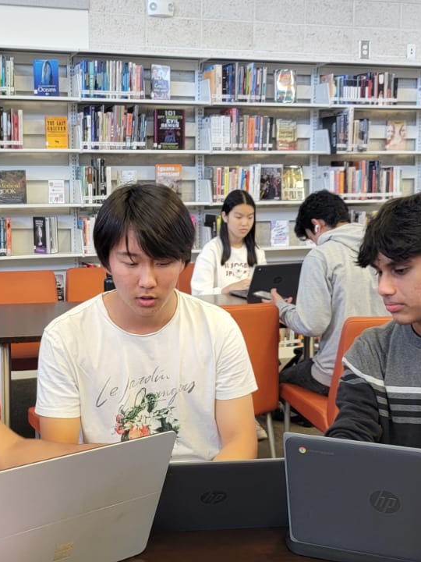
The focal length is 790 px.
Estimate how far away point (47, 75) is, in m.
5.039
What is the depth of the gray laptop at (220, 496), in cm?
123.3
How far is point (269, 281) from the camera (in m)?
3.703
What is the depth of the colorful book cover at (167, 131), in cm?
532.0
